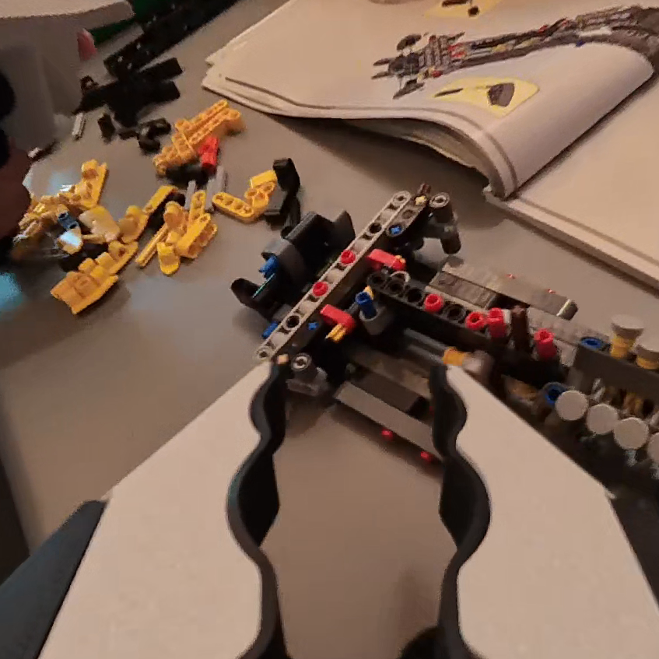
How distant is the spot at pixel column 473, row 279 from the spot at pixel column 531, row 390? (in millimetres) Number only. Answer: 57
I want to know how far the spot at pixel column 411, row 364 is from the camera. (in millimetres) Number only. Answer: 220
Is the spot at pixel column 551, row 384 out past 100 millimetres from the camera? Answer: yes
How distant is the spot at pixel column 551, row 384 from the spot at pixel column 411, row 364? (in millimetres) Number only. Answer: 60
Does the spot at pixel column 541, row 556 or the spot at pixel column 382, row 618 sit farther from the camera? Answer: spot at pixel column 382, row 618
